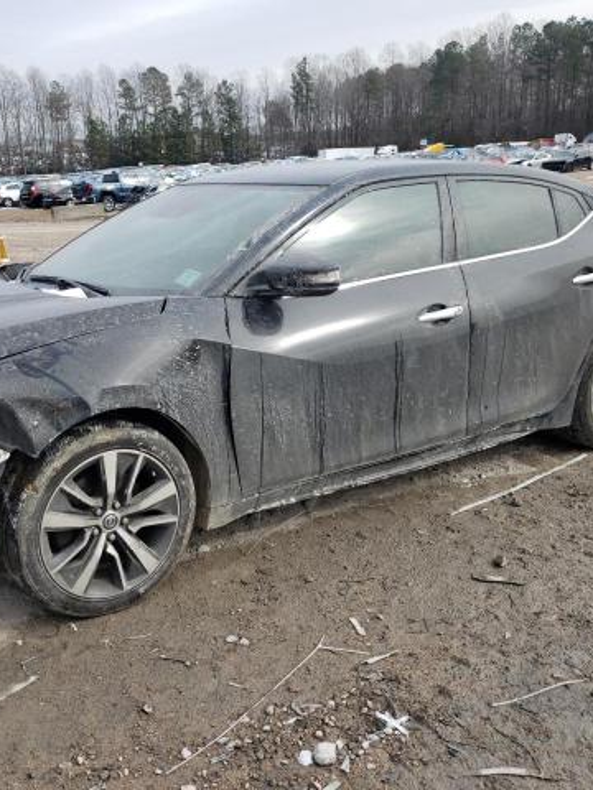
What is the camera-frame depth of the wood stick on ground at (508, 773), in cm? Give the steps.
Opposite edges: (473, 773), (555, 779)
Real size parallel to the image plane: about 22.9 cm
Size in the image = sqrt((555 - 473)^2 + (779 - 773)^2) = 82 px
Focal length: about 850 px
Distance from the camera = focal length * real size / size in the image = 850 * 22.9 / 82 = 237.4 cm
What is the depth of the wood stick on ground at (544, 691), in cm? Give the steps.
Opposite edges: (492, 707), (584, 678)
Real size parallel to the image plane: about 30.6 cm
Size in the image = sqrt((584 - 492)^2 + (707 - 678)^2) = 96 px
Distance from the camera = focal length * real size / size in the image = 850 * 30.6 / 96 = 270.9 cm
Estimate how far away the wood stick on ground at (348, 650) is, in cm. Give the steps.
Opposite edges: (321, 648), (368, 653)
Real size parallel to the image plane: about 16.7 cm
Size in the image = sqrt((368 - 321)^2 + (653 - 648)^2) = 47 px
Distance from the camera = focal length * real size / size in the image = 850 * 16.7 / 47 = 302.0 cm
